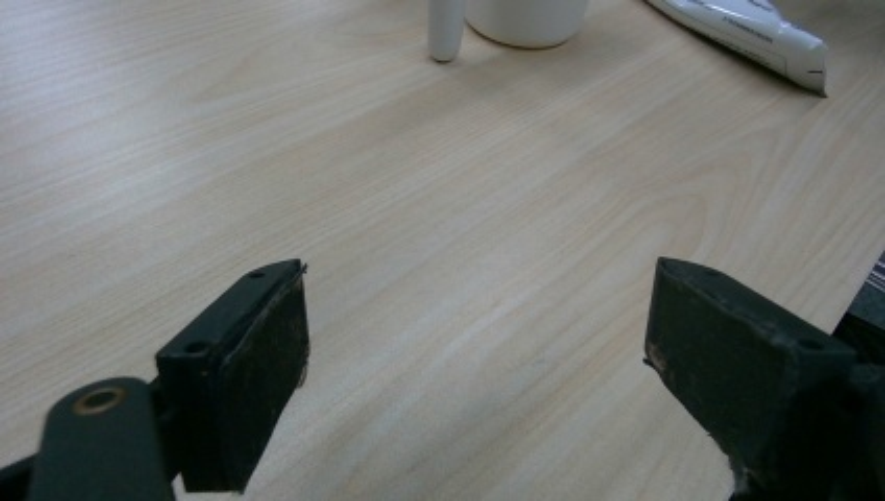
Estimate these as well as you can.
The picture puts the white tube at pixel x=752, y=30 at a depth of 24.5 centimeters.
